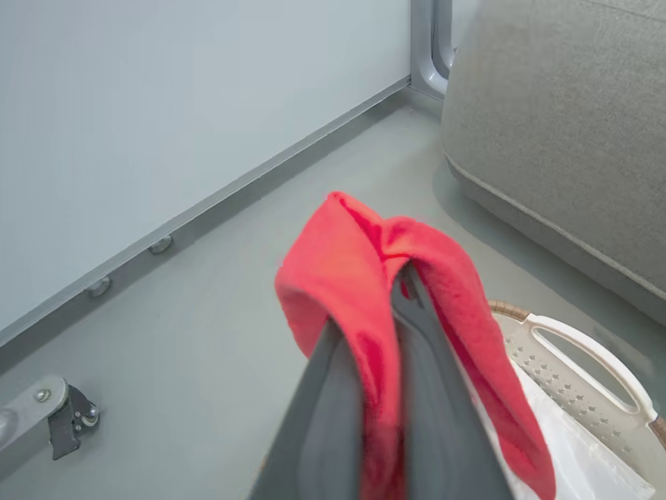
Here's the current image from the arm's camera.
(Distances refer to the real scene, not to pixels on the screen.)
Going straight from the spot at pixel x=232, y=430 to the spot at pixel x=185, y=380 covers 95 mm.
Measured point to point, the spot at pixel x=378, y=39 and the spot at pixel x=10, y=110 are 497 mm apart.
The vector from the spot at pixel x=50, y=147 to the spot at pixel x=35, y=164 has a length of 24 mm.
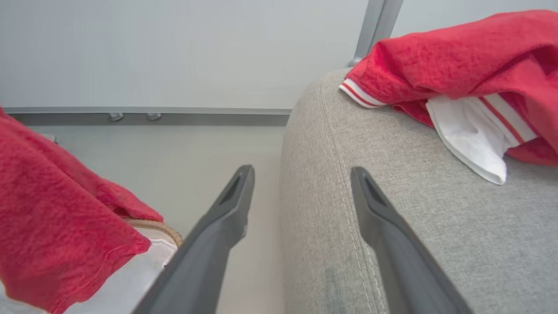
Going straight from the spot at pixel x=444, y=237 to the spot at pixel x=502, y=6 covers 670 mm.
Measured point to point, the spot at pixel x=148, y=158 and the spot at pixel x=289, y=56 are 449 mm apart.
The vector from the spot at pixel x=226, y=246 to the spot at pixel x=389, y=91 has a length of 211 mm.
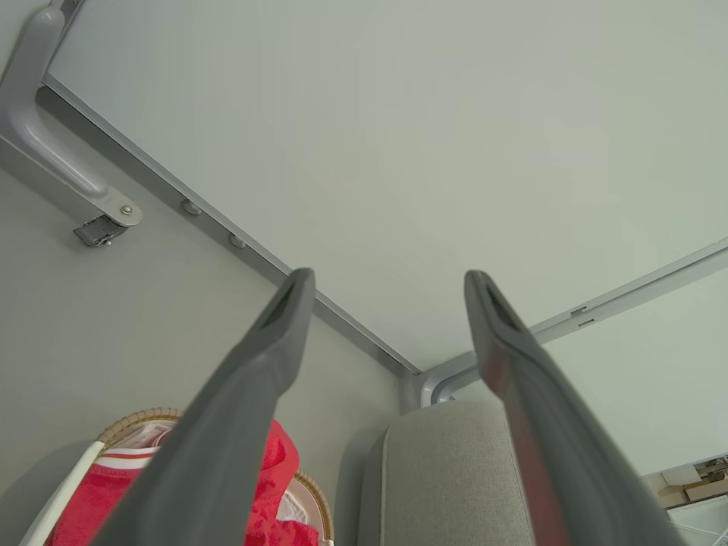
Going straight from the spot at pixel x=584, y=360 to the spot at pixel x=635, y=303 covers 203 mm.
Measured point to point, the spot at pixel x=309, y=88 and the spot at pixel x=430, y=133 are 191 mm apart.
The vector from the spot at pixel x=145, y=170 to the spot at pixel x=86, y=512 has a length of 579 mm.
